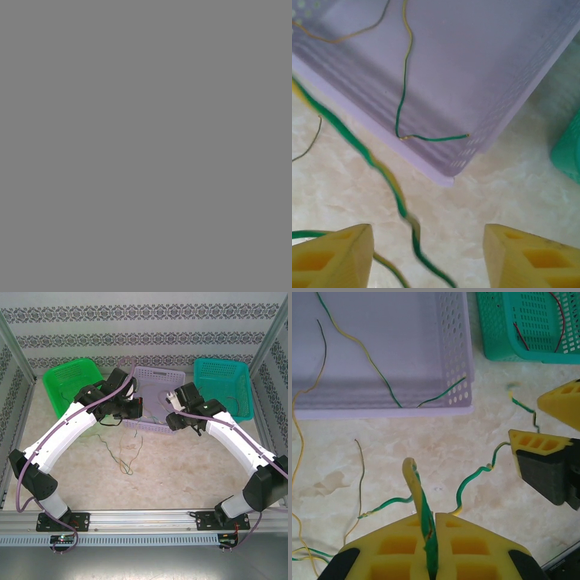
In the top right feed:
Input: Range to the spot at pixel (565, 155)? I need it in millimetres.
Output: 249mm
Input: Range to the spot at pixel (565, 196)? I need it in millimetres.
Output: 298mm
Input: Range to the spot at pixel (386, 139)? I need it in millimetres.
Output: 199mm
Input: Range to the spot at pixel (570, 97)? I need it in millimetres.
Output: 314mm
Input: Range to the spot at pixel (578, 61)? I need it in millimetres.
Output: 323mm
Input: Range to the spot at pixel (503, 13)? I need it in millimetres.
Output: 314mm
